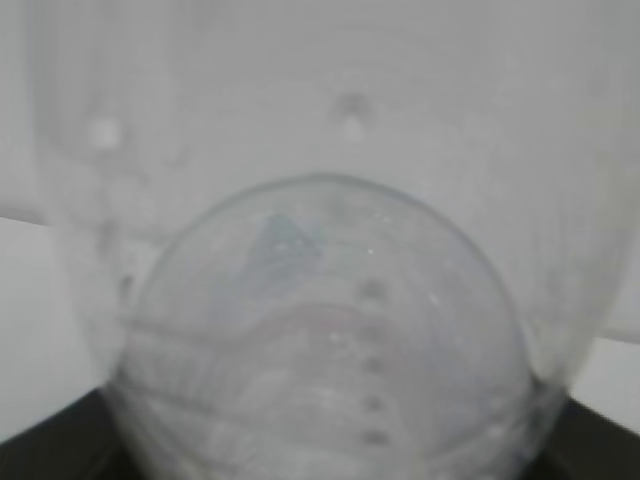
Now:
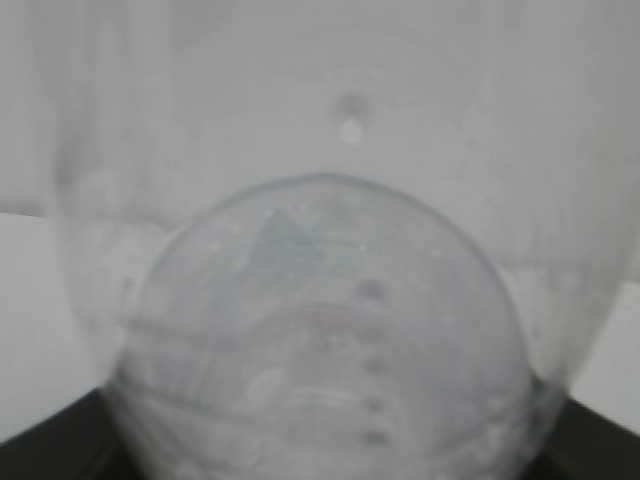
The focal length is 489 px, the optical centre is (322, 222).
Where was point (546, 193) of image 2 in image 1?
[626, 251]
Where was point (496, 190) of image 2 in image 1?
[571, 244]
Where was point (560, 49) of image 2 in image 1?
out of view
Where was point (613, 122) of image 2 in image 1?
out of view
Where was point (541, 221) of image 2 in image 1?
[618, 279]
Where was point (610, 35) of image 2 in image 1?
out of view
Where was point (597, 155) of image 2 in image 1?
out of view
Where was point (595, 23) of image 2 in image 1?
out of view
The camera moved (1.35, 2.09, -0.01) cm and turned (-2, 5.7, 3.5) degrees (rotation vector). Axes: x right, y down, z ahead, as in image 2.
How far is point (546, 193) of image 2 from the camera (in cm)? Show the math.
Same point in image 1: (626, 251)
Lens distortion: small
Corrected for the turn = (626, 251) rotated by (2, -5.7, -3.5) degrees = (563, 217)
Parallax in y = 217 − 193 = 24 px
Pixels from centre = 217 − 222 = -5 px
Depth = (focal length × move down − pixels from centre × move ahead) ÷ parallax = (489 × 2.09 − (-5) × (-0.01)) ÷ 24 = (1022.01 − 0.05) ÷ 24 = 1021.96 ÷ 24 = 42.6 cm
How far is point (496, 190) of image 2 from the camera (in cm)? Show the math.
Same point in image 1: (571, 244)
Lens distortion: small
Corrected for the turn = (571, 244) rotated by (2, -5.7, -3.5) degrees = (513, 213)
Parallax in y = 213 − 190 = 23 px
Pixels from centre = 213 − 222 = -9 px
Depth = (focal length × move down − pixels from centre × move ahead) ÷ parallax = (489 × 2.09 − (-9) × (-0.01)) ÷ 23 = (1022.01 − 0.09) ÷ 23 = 1021.92 ÷ 23 = 44.4 cm
